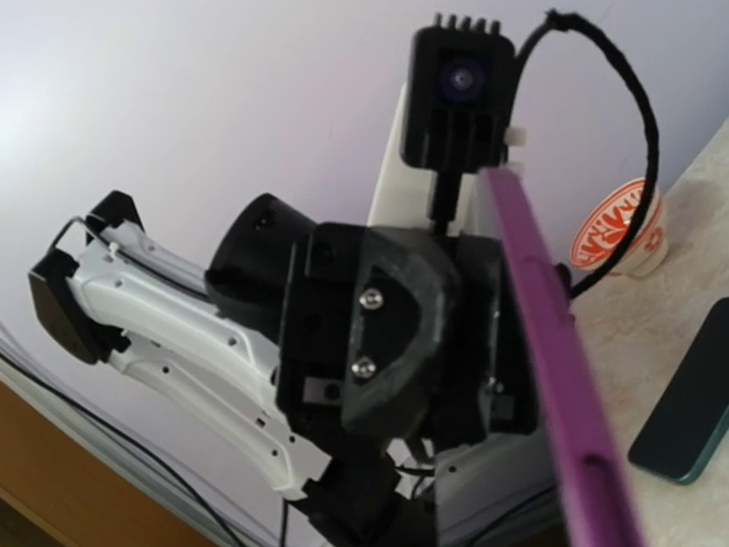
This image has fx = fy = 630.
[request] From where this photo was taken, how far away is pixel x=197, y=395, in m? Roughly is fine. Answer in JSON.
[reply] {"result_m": 0.48}
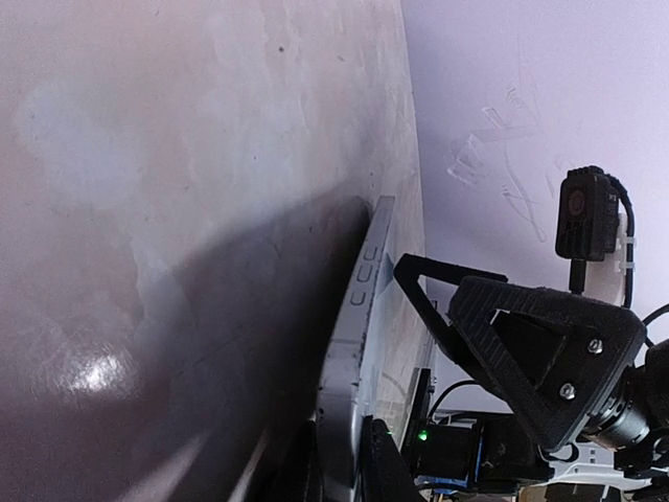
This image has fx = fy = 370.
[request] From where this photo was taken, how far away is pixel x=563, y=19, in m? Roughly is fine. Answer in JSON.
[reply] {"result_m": 0.28}
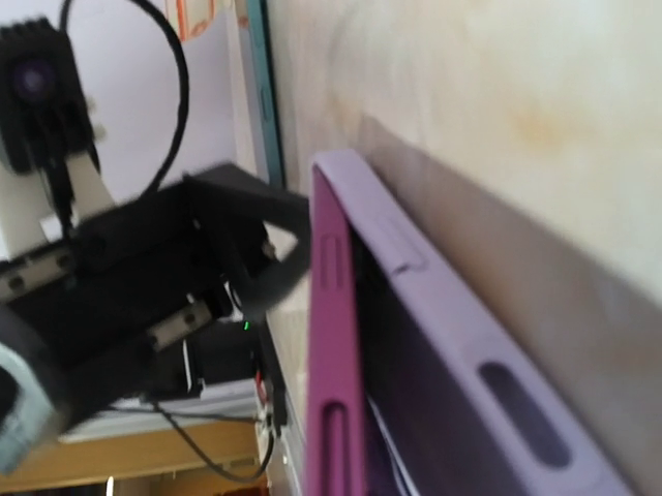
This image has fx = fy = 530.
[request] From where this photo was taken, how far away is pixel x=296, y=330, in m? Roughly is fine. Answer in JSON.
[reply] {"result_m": 0.31}
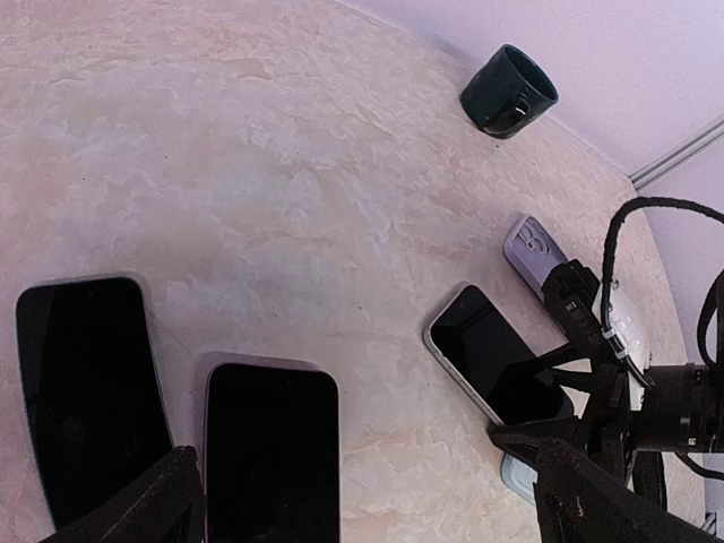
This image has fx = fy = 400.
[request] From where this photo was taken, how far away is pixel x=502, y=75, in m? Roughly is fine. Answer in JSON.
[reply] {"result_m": 0.37}
